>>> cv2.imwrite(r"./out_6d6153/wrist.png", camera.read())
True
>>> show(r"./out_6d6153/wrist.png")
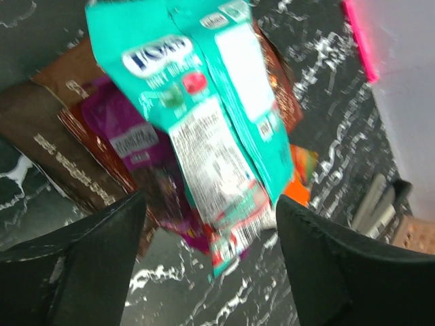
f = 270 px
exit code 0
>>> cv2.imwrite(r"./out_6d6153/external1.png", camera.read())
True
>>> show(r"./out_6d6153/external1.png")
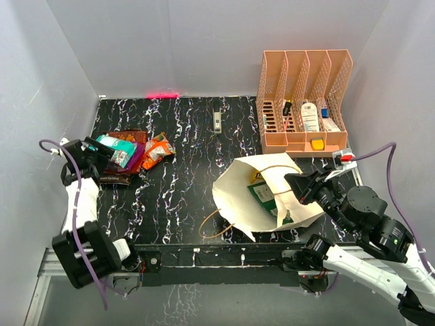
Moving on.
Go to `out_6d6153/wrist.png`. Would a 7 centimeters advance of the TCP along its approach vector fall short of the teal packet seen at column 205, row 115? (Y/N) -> N
